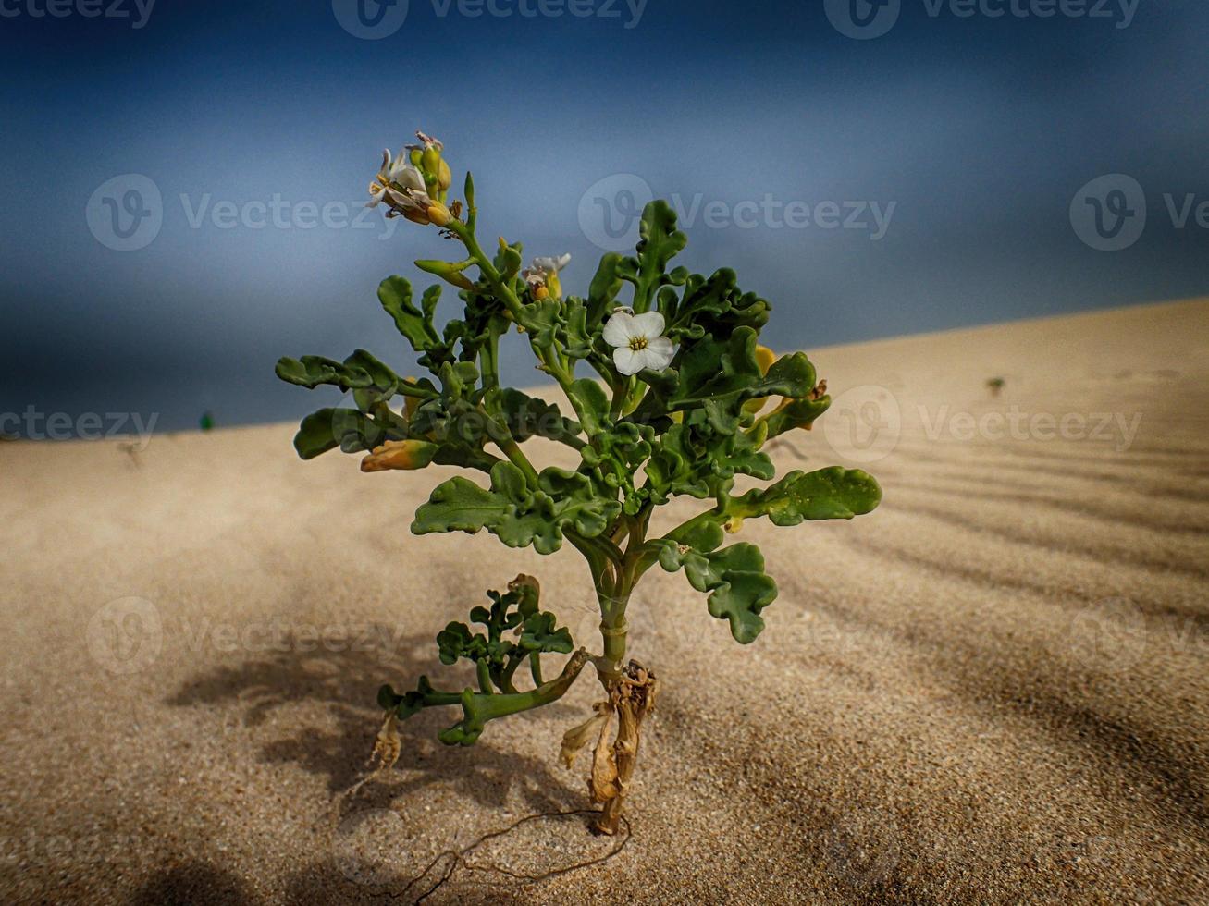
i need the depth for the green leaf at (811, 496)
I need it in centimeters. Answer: 19.9 cm
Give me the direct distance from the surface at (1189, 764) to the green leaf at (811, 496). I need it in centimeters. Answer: 13.6 cm
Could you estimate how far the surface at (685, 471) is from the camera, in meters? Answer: 0.191 m
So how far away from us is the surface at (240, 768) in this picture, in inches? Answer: 10.7 in
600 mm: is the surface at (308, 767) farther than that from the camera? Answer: No
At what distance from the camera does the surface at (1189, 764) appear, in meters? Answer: 0.232 m
